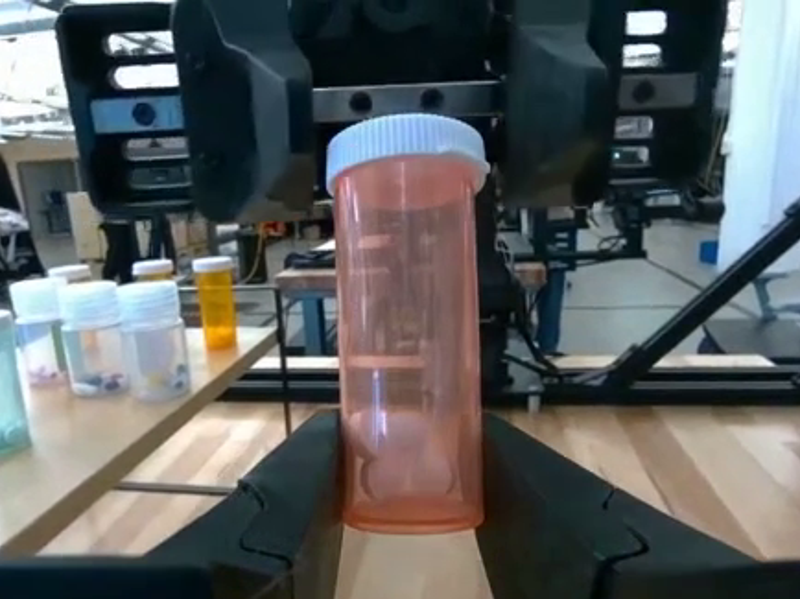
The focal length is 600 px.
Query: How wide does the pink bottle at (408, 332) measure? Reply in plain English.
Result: Around 0.9 inches across.
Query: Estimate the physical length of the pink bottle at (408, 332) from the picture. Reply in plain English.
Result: It's 2.6 inches long.
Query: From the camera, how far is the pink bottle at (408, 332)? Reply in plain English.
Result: Close to 3.7 inches.
